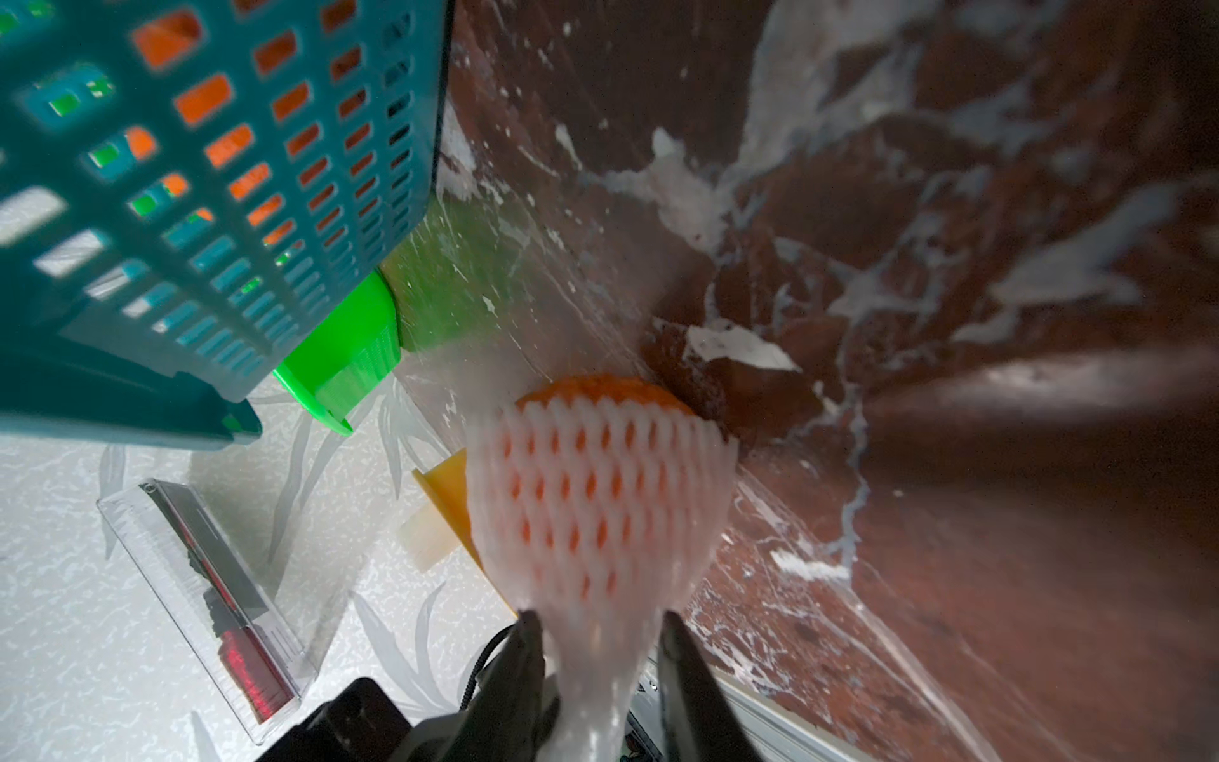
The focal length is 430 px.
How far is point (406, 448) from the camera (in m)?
0.767
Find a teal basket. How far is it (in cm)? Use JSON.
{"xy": [218, 136], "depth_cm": 7.2}
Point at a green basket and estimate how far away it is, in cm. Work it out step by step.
Pixel: (345, 358)
Edge pixels: (305, 408), (396, 316)
Size in pixels = √((396 − 305)² + (408 − 316)²) = 129 px
Real size ≈ 9.7 cm
Distance = focal length × real size ÷ size in pixels = 430 × 9.7 ÷ 129 = 32.3 cm
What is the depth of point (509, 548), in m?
0.101
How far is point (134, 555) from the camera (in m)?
0.529
